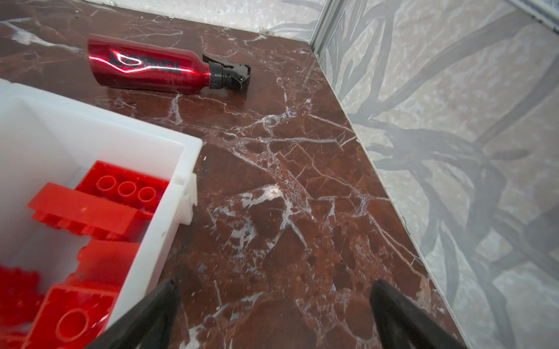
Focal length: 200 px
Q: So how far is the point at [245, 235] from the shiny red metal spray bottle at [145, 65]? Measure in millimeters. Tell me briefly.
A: Estimated: 206 mm.
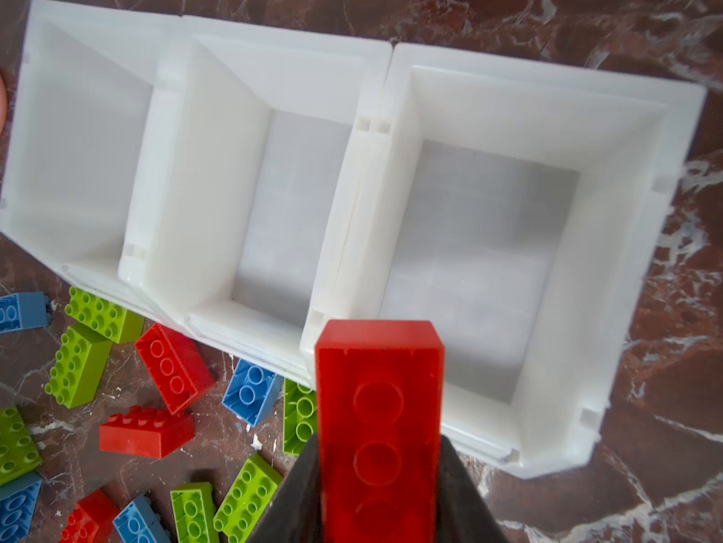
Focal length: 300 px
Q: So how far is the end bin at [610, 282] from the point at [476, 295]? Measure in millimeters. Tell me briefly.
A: Estimated: 87 mm.
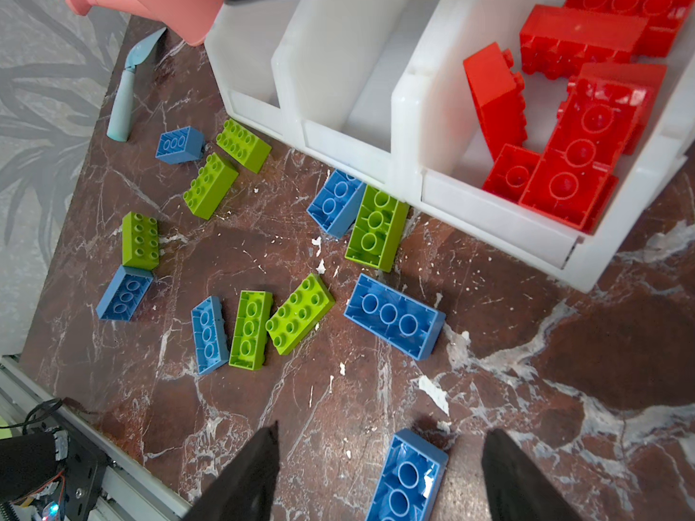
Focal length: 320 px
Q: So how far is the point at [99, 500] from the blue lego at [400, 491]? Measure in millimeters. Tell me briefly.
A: Estimated: 382 mm.
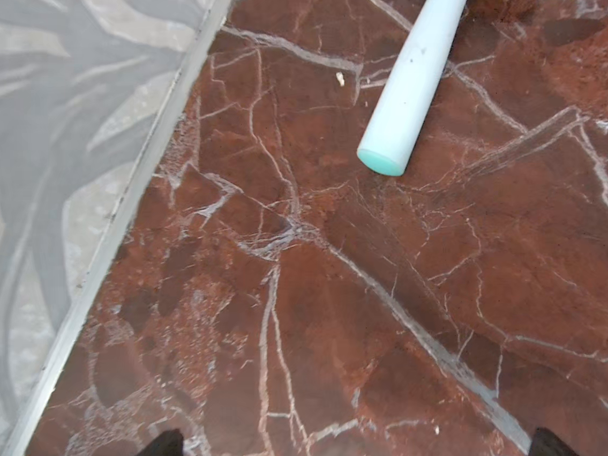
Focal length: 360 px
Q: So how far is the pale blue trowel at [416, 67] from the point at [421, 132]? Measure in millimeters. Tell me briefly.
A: Estimated: 32 mm.
